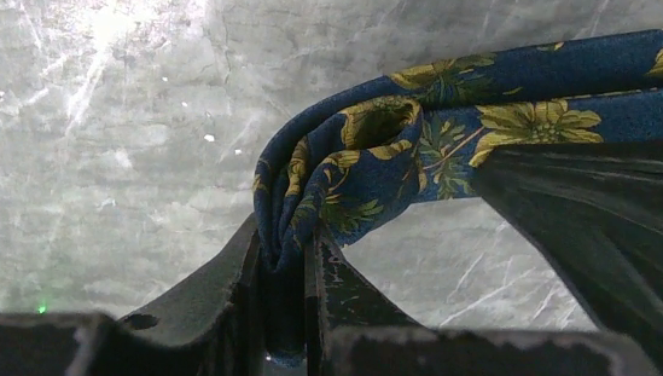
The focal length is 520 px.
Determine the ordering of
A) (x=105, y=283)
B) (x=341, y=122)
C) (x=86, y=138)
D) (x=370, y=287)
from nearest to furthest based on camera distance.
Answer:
1. (x=370, y=287)
2. (x=341, y=122)
3. (x=86, y=138)
4. (x=105, y=283)

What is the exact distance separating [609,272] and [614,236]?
0.046 feet

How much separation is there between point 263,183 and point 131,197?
8.4 centimetres

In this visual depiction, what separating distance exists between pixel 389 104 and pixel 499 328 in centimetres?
14.5

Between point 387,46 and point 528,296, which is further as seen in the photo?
point 528,296

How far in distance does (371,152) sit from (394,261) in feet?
0.294

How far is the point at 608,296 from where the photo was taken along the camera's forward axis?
0.452 ft

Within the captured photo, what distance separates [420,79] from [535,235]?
57mm

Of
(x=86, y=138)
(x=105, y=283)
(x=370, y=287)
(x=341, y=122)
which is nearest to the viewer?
(x=370, y=287)

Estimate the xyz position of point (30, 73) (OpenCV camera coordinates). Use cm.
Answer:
(-10.0, -3.8, 16.6)

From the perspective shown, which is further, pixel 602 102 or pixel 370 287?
pixel 602 102

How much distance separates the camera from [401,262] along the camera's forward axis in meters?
0.223

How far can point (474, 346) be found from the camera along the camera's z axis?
1.35 inches

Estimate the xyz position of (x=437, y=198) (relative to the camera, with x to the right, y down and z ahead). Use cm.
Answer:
(3.5, 0.3, 17.7)

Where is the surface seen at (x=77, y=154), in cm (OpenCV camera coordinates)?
(-9.3, -1.2, 18.6)

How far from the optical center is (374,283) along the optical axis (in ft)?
0.756

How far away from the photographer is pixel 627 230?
4.67 inches

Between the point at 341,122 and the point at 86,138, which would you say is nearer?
the point at 341,122

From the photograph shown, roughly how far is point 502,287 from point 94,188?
175 millimetres

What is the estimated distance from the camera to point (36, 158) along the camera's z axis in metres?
0.188

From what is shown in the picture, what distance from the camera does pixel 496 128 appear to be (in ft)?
0.532

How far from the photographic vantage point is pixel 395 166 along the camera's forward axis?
148 millimetres

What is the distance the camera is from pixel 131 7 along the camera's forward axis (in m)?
0.154
